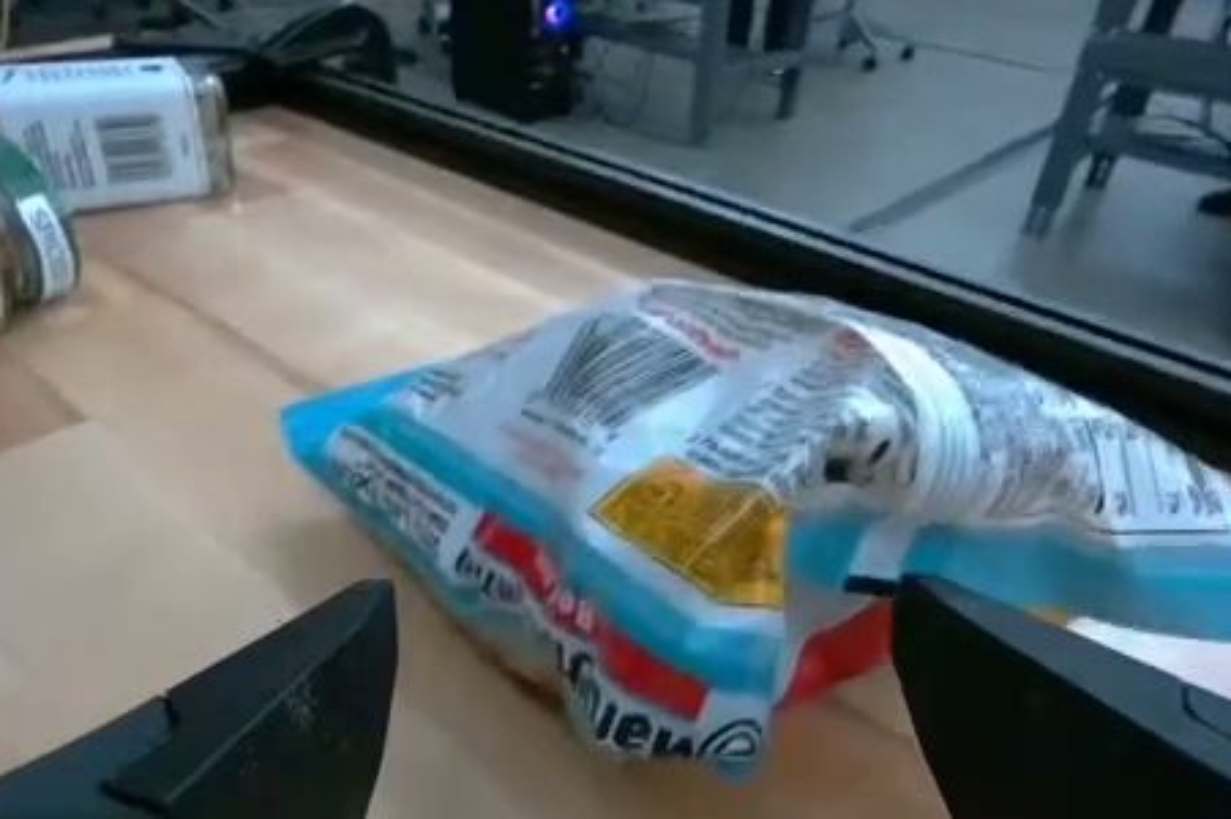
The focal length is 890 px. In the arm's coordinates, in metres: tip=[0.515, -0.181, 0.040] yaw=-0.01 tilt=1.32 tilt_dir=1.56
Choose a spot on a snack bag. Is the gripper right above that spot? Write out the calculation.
Snack bag: pixel (809, 522)
Where the gripper would land: (665, 633)
Gap right in the image ≈ 0.019 m
Gap up in the image ≈ 0.012 m
Image right, in the arm's axes = (cos(yaw), sin(yaw)) = (cos(-0.01), sin(-0.01)) = (1.000, -0.010)
Image up, in the arm's axes = (-sin(yaw), cos(yaw)) = (0.010, 1.000)
Move = gap right × image right + gap up × image up = 0.019 × (1.000, -0.010) + 0.012 × (0.010, 1.000) = (0.019, 0.012) m
Goal = tip + move = (0.515, -0.181) + (0.019, 0.012) = (0.534, -0.169) m
Length of the move = √(0.019² + 0.012²) = 0.022 m
Lined up (within 0.02 m)? 0.022 ≥ 0.02, so no
